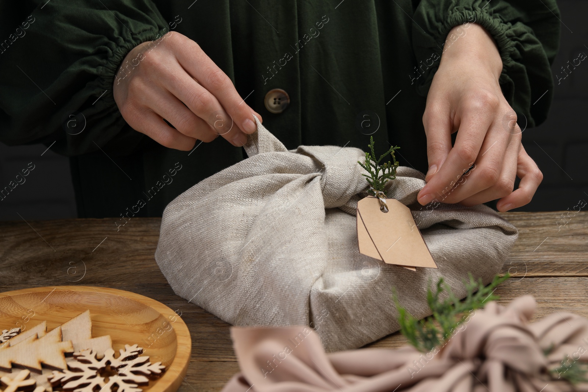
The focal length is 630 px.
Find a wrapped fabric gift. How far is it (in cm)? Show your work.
Location: (311, 244)
Edges: (161, 236), (505, 256)
Apparent span = √((505 - 161)² + (256 - 236)²) = 345 px
Real span ≈ 28.1 cm
Distance = focal length · real span / apparent span = 630 · 28.1 / 345 = 51.3 cm
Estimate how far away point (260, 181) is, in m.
0.541
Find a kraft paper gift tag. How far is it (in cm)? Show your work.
Location: (391, 234)
Edges: (357, 204), (436, 267)
Apparent span = √((436 - 357)² + (267 - 204)²) = 101 px
Real span ≈ 8.1 cm
Distance = focal length · real span / apparent span = 630 · 8.1 / 101 = 50.5 cm
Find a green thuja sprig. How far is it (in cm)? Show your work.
Location: (444, 312)
Edges: (404, 335), (508, 274)
Apparent span = √((508 - 404)² + (335 - 274)²) = 121 px
Real span ≈ 6.8 cm
Distance = focal length · real span / apparent span = 630 · 6.8 / 121 = 35.4 cm
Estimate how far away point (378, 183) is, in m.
0.552
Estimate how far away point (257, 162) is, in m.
0.556
